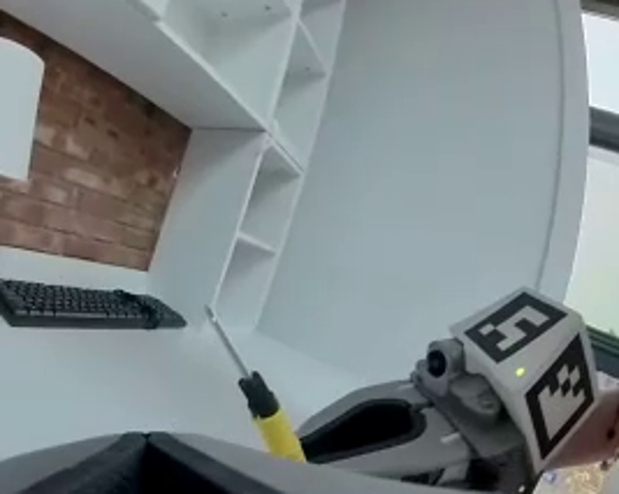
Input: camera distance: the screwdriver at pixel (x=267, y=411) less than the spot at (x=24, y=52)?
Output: Yep.
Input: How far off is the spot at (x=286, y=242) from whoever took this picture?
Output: ~1.284 m.
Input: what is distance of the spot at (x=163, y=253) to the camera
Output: ~0.857 m.
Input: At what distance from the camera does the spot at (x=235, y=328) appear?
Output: ~1.013 m.
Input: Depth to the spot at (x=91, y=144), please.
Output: ~0.689 m.
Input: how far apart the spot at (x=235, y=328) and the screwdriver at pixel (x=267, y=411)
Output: ~0.864 m.
